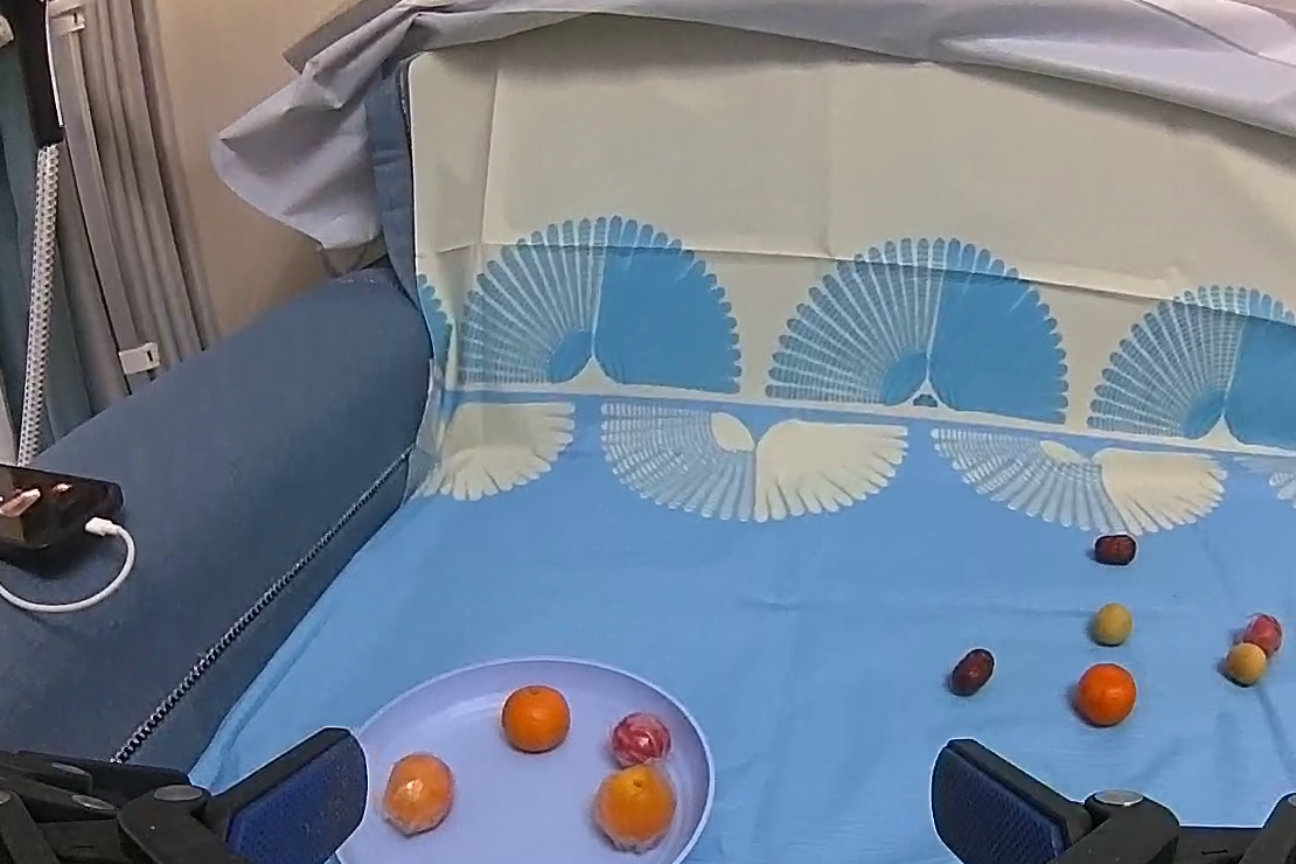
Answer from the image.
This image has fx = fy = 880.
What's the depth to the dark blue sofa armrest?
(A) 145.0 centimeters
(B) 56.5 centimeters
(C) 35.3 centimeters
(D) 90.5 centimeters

(B) 56.5 centimeters

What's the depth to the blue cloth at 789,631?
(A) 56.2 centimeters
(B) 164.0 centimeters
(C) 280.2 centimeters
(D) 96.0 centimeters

(A) 56.2 centimeters

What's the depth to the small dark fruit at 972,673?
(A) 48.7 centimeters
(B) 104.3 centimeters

(A) 48.7 centimeters

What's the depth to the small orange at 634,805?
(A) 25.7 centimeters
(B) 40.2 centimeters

(B) 40.2 centimeters

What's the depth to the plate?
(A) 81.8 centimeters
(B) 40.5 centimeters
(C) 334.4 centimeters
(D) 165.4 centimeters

(B) 40.5 centimeters

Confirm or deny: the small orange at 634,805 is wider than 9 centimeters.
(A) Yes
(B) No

(B) No

